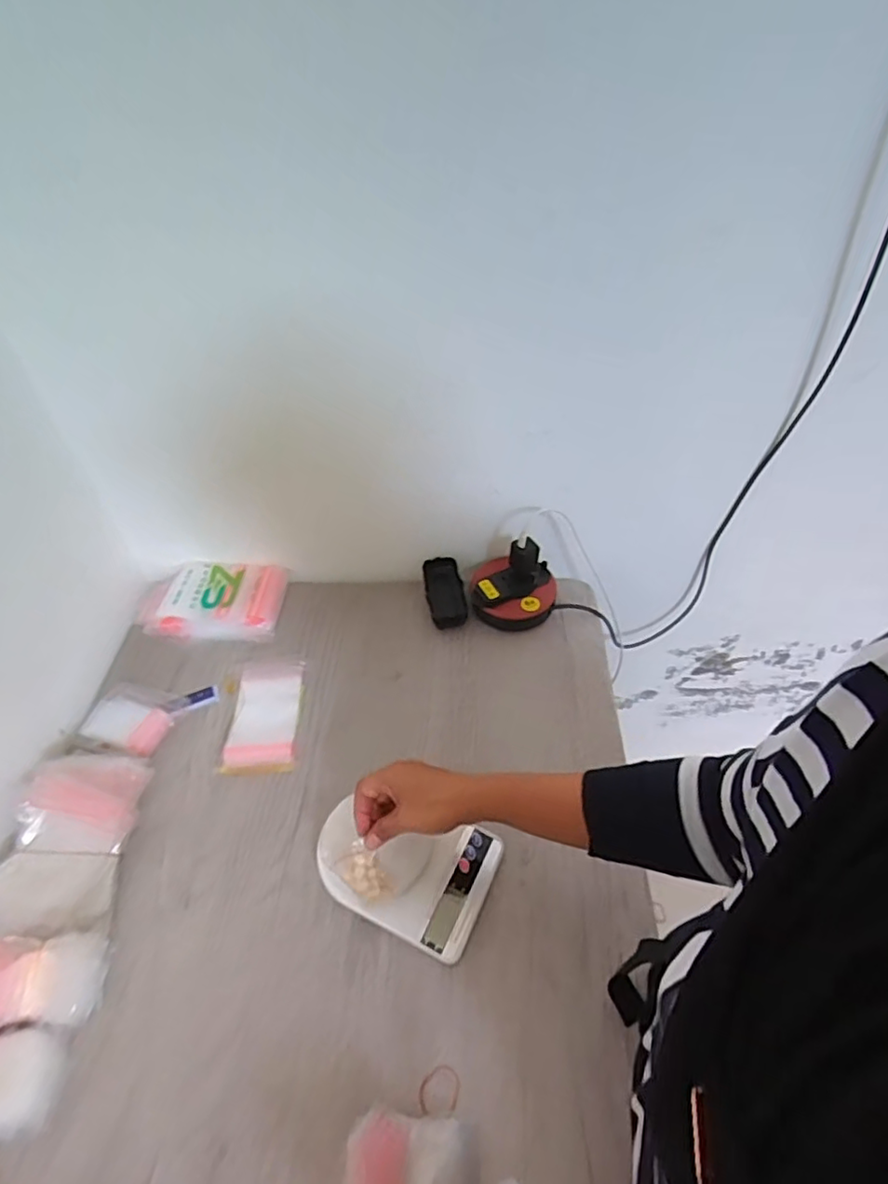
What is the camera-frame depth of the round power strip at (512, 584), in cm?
85.5
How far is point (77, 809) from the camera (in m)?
0.643
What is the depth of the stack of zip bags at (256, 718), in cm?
77.3
